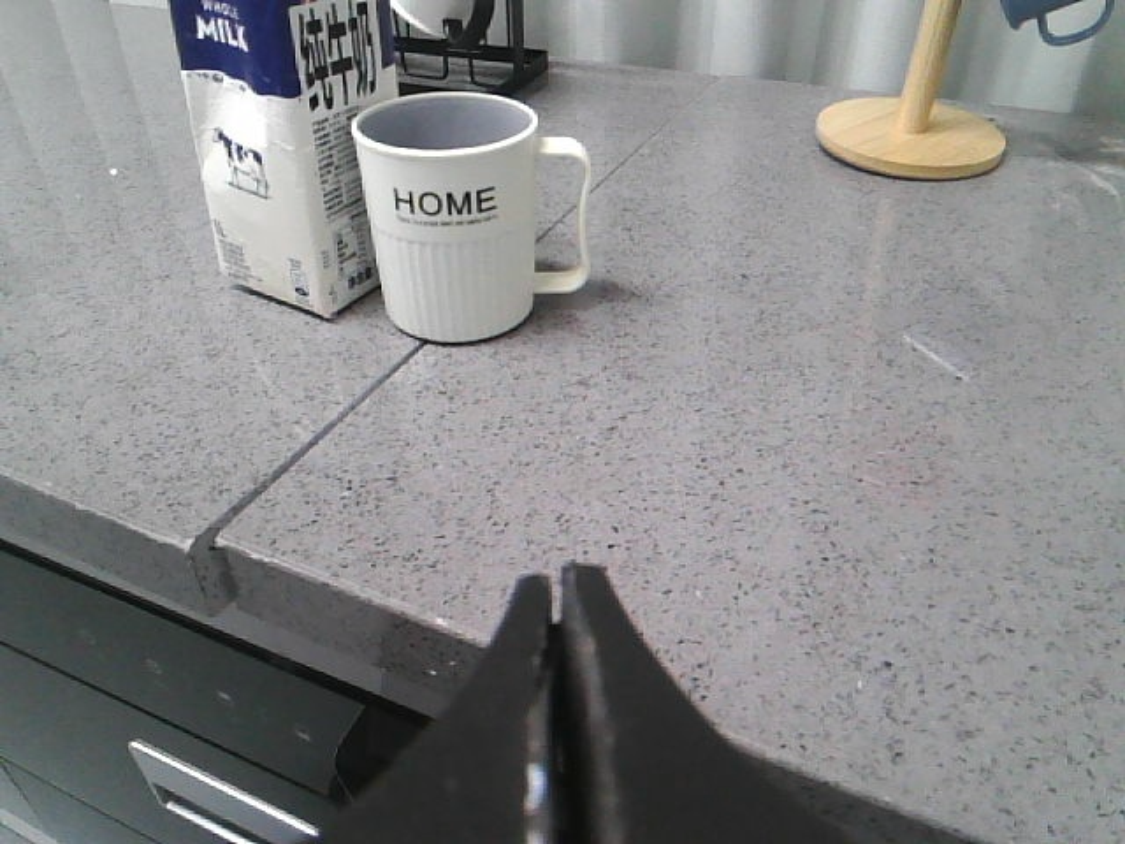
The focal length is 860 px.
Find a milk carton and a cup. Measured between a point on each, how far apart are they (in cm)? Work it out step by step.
Milk carton: pixel (278, 71), depth ≈ 35.9 cm
Cup: pixel (447, 159), depth ≈ 35.6 cm
Difference across the image ≈ 7.9 cm
Depth difference = 35.9 − 35.6 = 0.3 cm
Straight-line distance = √(difference across the image² + depth difference²) = √(7.9² + 0.3²) = 7.9 cm
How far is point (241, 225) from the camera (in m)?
0.423
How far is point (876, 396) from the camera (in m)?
0.380
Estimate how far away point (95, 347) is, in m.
0.418
